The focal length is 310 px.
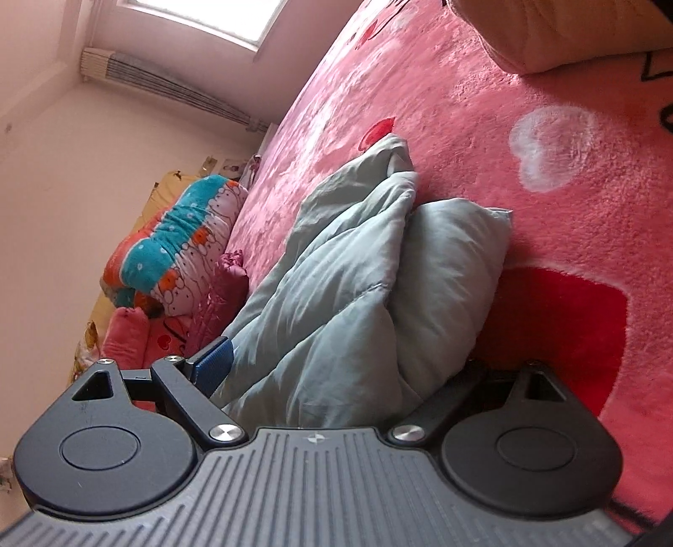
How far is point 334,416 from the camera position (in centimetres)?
8.5

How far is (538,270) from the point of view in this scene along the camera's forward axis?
3.75 inches

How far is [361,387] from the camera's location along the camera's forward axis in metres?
0.08

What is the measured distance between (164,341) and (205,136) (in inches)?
77.14

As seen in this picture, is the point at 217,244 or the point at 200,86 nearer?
the point at 217,244

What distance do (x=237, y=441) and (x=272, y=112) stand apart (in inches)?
99.16

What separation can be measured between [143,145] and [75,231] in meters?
0.88

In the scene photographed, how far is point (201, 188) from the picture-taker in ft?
3.86

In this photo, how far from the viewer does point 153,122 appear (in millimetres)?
2000

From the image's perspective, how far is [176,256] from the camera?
949 millimetres

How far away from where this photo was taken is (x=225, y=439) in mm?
57

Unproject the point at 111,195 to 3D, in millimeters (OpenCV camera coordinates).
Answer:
(-1485, -574, 1638)

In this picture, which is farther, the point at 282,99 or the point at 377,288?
the point at 282,99

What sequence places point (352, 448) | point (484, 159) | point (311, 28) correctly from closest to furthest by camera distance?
point (352, 448) < point (484, 159) < point (311, 28)

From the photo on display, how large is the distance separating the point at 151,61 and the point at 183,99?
1.562ft

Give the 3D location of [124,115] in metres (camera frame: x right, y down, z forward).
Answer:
(-1.726, -1.367, 1.871)

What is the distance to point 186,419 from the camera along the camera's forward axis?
0.06 m

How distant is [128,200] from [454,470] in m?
2.23

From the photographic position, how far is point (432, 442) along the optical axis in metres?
0.06

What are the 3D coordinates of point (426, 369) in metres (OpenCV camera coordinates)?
(0.026, 0.025, 0.083)

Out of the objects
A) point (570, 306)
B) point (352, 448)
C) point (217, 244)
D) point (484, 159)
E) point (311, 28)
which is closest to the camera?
point (352, 448)

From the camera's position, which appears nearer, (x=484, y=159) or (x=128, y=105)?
(x=484, y=159)

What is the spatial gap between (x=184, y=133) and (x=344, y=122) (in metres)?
2.34
